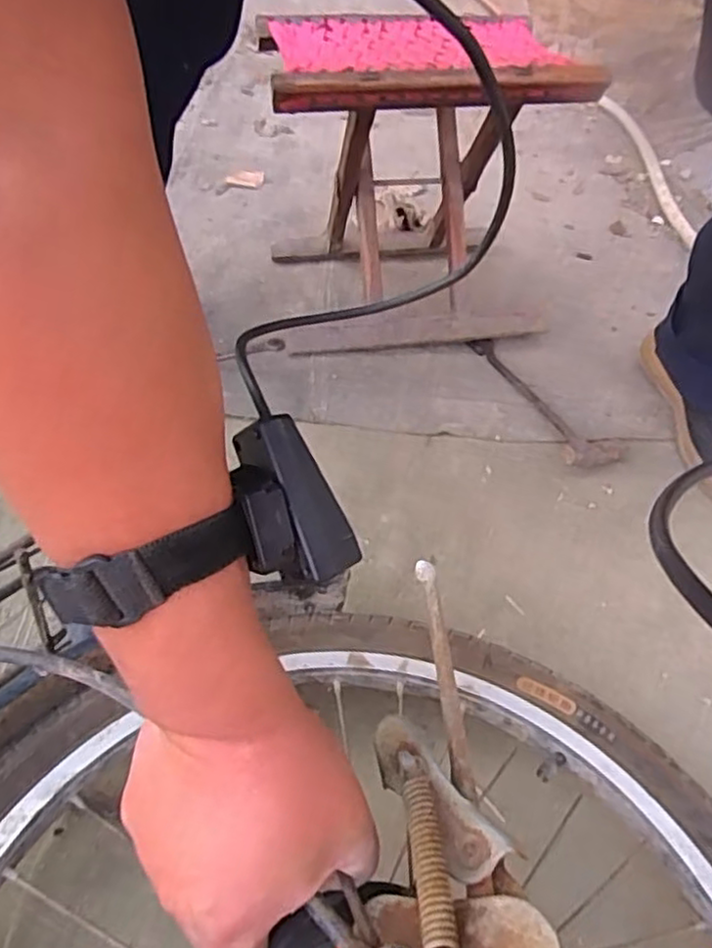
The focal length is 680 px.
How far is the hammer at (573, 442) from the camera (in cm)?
76.0
